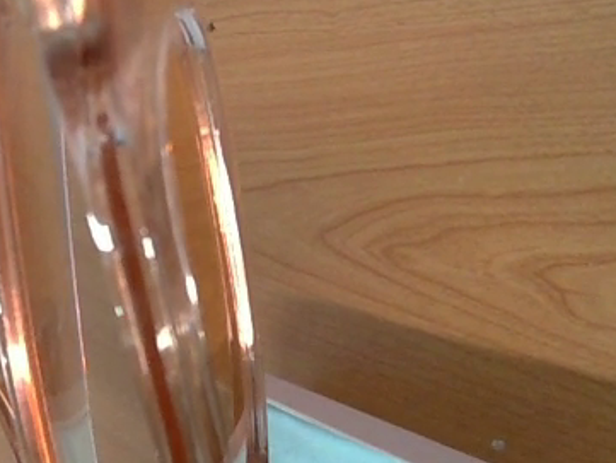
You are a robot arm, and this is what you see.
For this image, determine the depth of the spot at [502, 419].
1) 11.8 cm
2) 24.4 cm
2

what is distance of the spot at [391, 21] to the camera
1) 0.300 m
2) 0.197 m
1

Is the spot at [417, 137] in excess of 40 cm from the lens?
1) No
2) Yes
1

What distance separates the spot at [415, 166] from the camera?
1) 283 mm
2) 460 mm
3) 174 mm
1

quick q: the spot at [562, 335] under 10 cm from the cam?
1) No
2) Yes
1

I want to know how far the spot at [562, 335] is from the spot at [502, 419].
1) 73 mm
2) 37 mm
2

